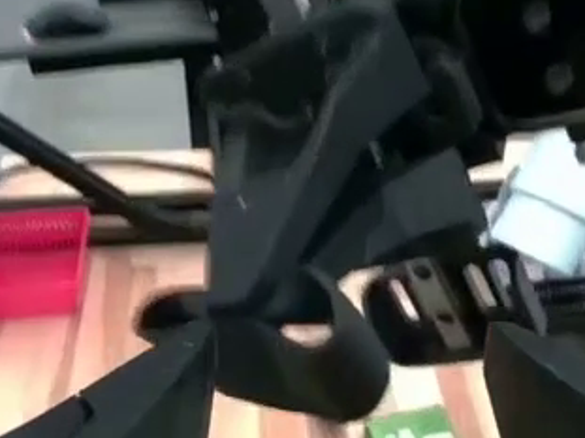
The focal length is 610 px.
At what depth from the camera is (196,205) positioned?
0.75 m

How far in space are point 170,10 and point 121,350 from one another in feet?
2.10

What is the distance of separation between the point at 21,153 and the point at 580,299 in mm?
594

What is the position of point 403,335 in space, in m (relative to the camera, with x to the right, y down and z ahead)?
(0.041, 0.043, 0.223)

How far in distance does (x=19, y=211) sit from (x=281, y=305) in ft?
2.06

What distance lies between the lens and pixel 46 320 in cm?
62.9

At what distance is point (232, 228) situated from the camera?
5.31 inches

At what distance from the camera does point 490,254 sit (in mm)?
200

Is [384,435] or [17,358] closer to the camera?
[384,435]

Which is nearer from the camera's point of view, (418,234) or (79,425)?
(79,425)

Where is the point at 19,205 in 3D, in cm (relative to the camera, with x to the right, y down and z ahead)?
(-30.9, -1.5, 69.2)

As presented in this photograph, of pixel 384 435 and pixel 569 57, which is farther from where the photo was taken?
pixel 384 435

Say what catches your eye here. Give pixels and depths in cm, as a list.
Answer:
- black clip (290,371): 12.0 cm

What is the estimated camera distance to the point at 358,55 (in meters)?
0.15

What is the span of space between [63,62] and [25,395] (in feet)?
1.84

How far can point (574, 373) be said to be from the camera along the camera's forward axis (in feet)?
0.27

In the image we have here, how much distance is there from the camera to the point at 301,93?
16.1cm

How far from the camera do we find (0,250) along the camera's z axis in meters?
0.69
